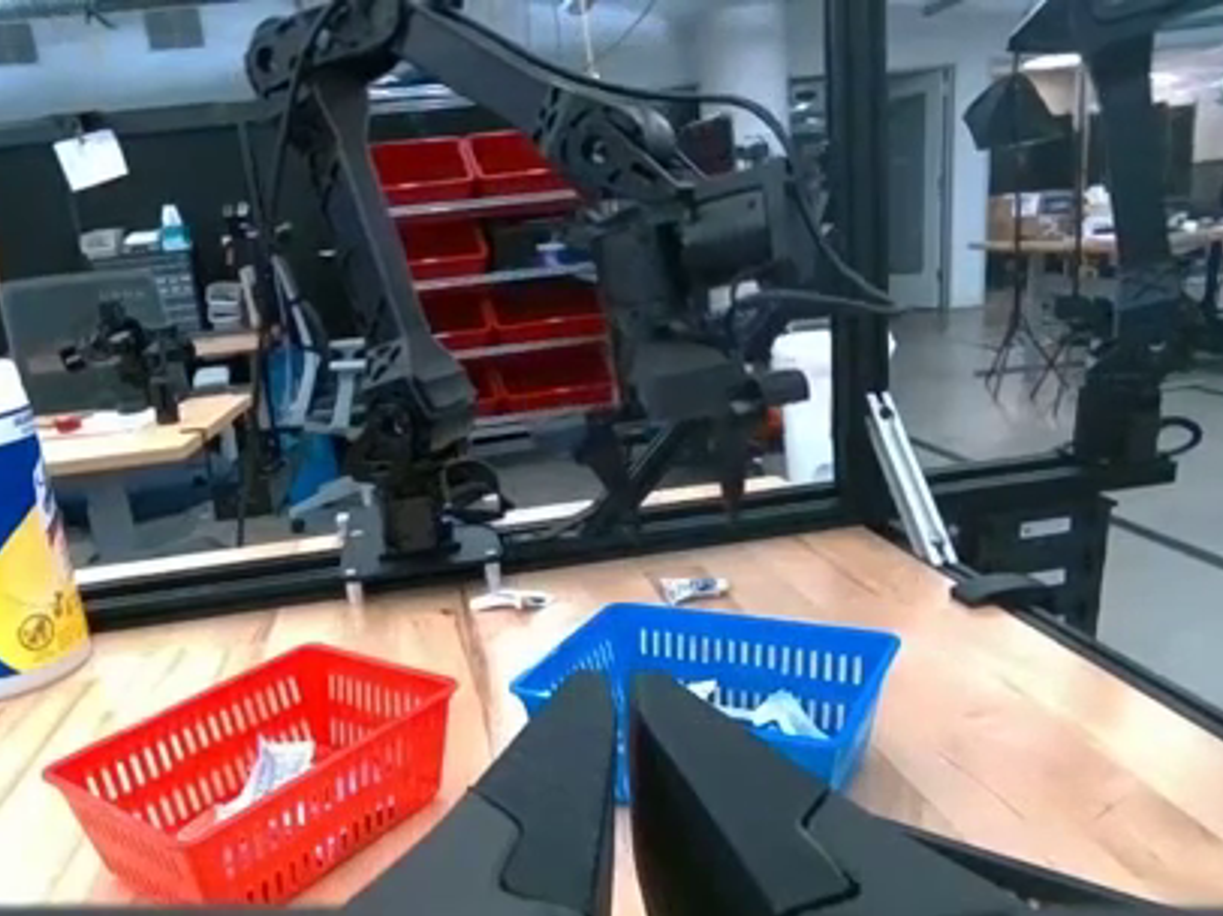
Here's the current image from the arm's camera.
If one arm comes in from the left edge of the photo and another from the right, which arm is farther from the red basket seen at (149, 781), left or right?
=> right
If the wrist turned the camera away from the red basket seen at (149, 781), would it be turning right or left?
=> right
